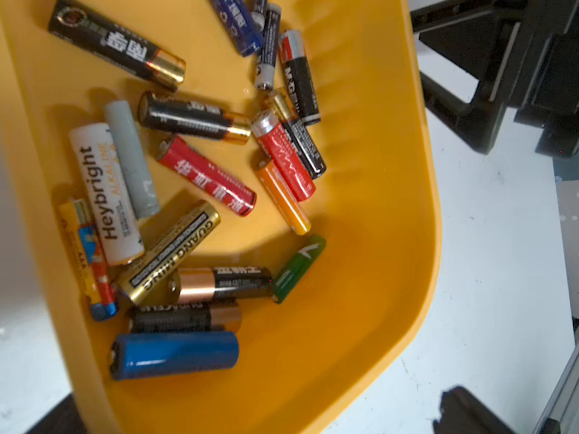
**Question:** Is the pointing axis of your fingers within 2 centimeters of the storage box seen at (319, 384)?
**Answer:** no

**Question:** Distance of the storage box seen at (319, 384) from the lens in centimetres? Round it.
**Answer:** 14 centimeters

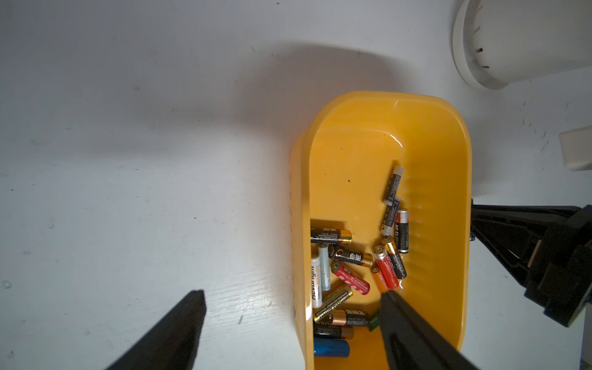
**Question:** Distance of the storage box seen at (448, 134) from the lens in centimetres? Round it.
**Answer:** 19 centimeters

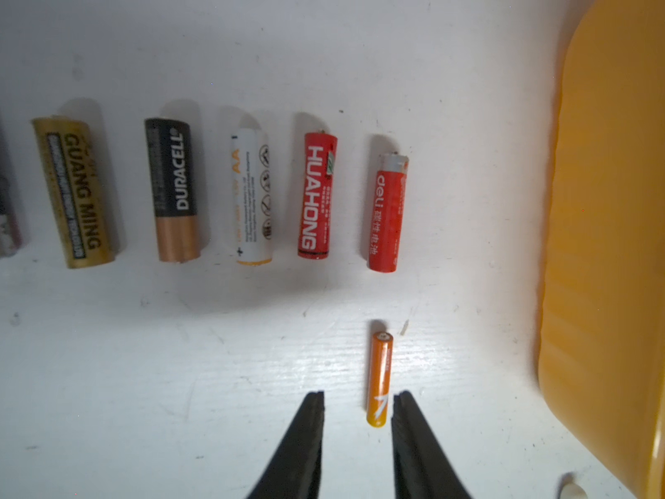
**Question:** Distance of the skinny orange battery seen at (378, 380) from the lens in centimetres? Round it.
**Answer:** 13 centimeters

